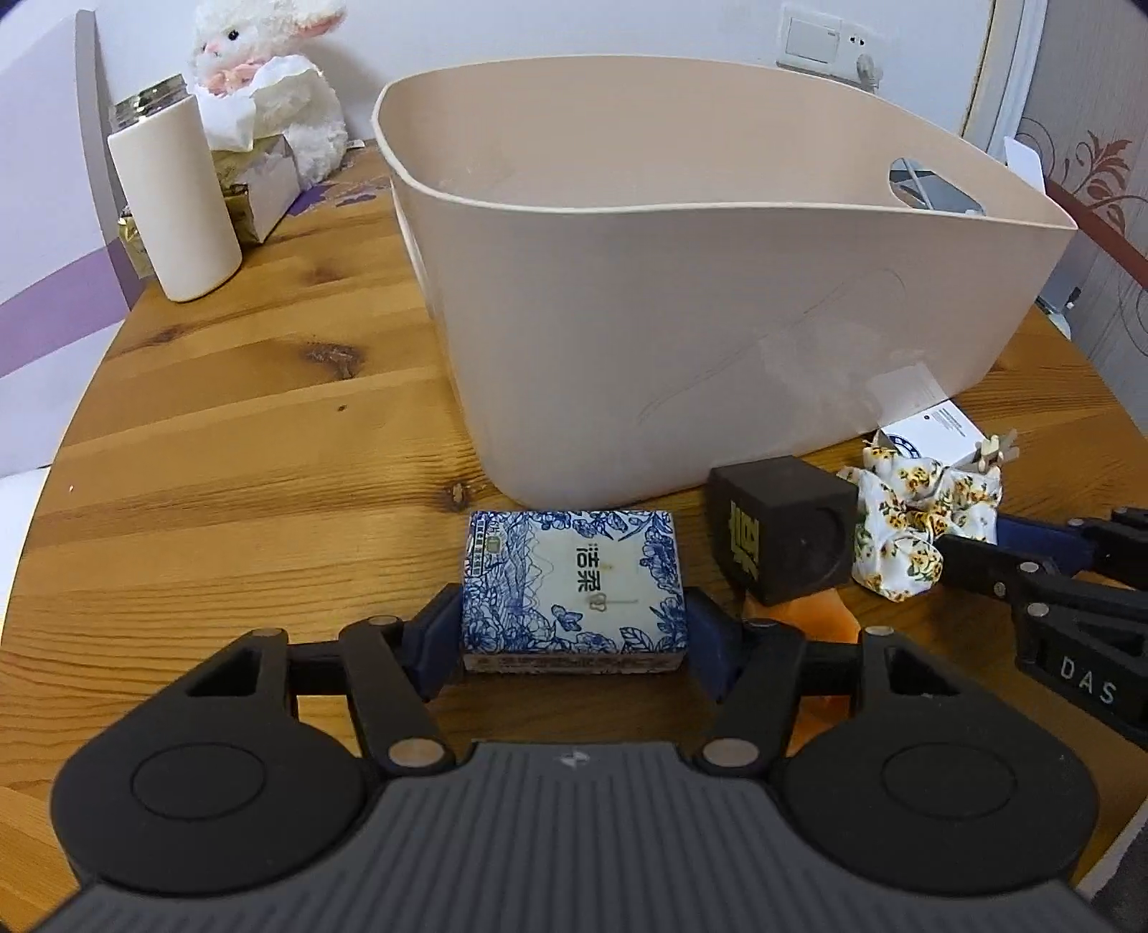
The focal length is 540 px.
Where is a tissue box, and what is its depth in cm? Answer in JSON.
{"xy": [560, 591], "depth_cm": 13.6}
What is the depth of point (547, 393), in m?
0.12
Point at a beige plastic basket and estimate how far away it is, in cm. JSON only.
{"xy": [671, 267], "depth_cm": 9.7}
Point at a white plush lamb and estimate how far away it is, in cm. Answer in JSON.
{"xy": [257, 89], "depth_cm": 28.7}
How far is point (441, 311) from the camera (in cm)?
12.3
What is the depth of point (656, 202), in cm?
28.9
